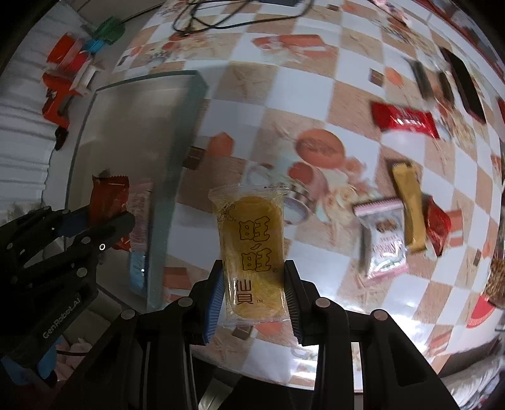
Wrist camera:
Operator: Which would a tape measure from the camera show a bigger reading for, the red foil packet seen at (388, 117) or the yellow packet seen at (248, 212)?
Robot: the red foil packet
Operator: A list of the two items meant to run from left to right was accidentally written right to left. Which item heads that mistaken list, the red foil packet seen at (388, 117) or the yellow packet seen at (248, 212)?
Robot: the red foil packet
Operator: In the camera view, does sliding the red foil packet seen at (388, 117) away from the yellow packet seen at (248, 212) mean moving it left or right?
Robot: right
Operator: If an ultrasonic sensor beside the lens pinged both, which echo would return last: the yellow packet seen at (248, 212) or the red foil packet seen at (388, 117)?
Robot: the red foil packet
